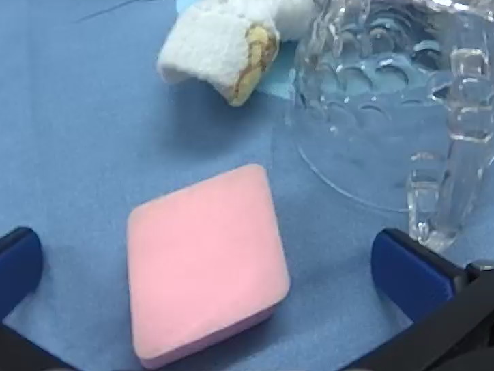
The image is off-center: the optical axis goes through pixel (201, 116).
Could you estimate the x, y, z coordinates of the pink sponge relative to the camera? I'd like them in millimetres, and the axes are x right, y down, z forward. (-2, 35, 131)
